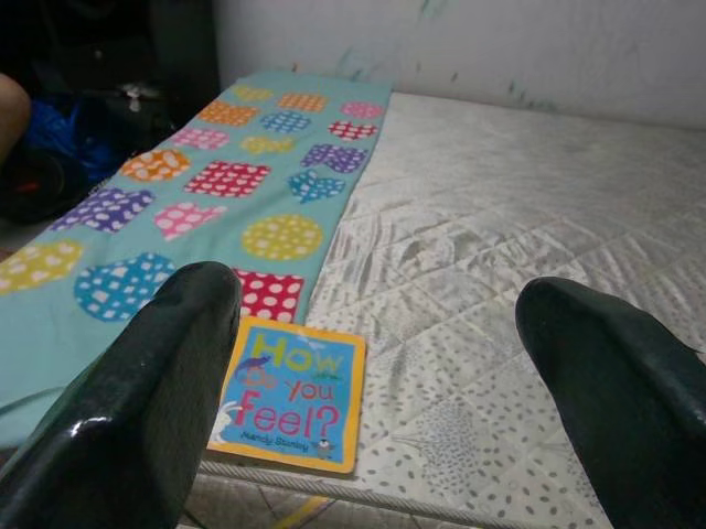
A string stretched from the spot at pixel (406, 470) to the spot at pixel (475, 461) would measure eight centimetres.
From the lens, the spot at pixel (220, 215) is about eighty-one centimetres away.
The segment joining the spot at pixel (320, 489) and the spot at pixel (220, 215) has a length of fifty-three centimetres.
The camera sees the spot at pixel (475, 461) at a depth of forty-eight centimetres.
